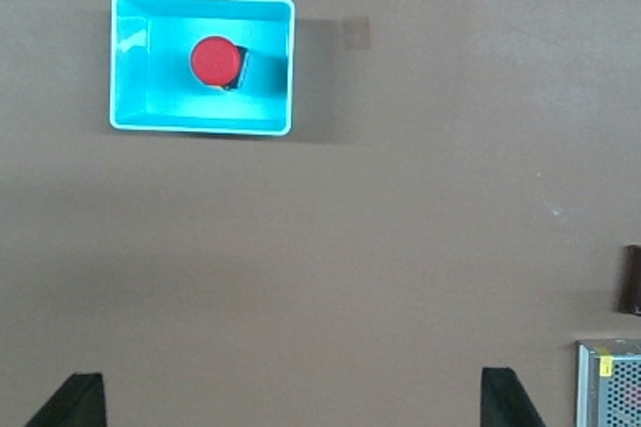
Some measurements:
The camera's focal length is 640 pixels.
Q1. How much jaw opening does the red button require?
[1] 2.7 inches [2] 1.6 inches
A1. 2

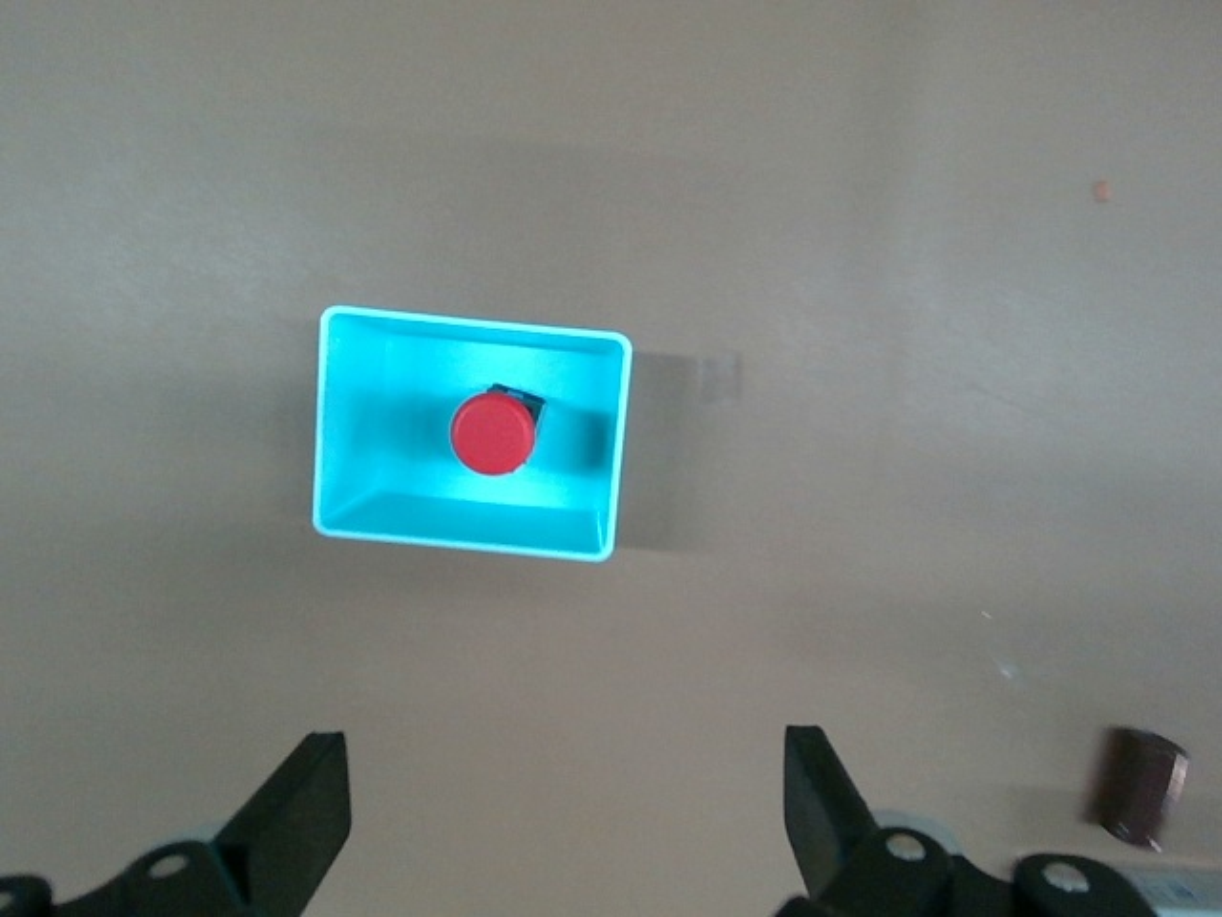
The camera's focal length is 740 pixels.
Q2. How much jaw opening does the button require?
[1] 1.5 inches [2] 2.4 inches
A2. 1

